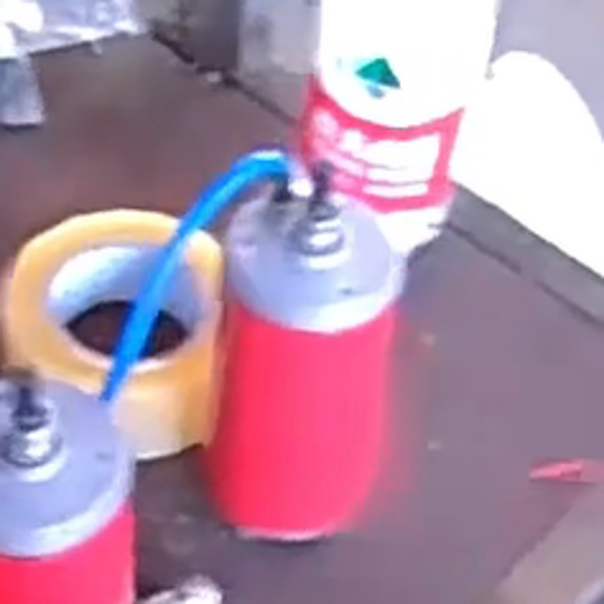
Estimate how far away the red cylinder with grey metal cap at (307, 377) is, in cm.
73.4
